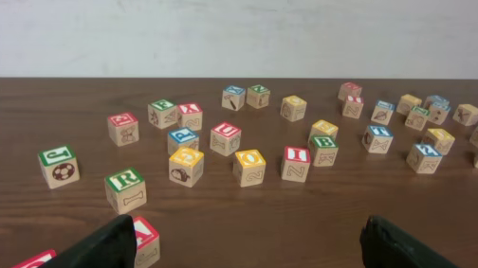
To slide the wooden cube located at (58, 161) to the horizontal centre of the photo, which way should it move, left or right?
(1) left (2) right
(2) right
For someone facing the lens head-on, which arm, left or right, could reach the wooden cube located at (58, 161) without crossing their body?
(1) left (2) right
(2) right
